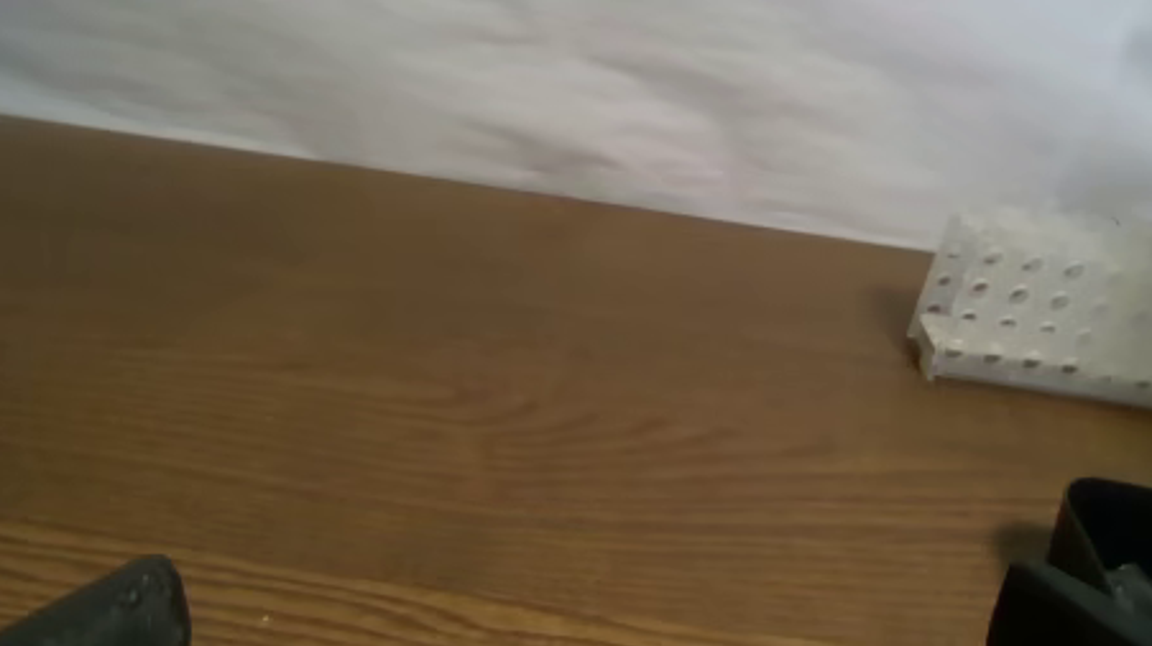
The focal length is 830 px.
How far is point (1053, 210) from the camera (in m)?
0.610
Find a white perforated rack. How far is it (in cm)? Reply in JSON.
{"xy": [1125, 312], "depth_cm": 44.8}
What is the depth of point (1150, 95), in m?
0.565
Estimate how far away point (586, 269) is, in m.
0.545
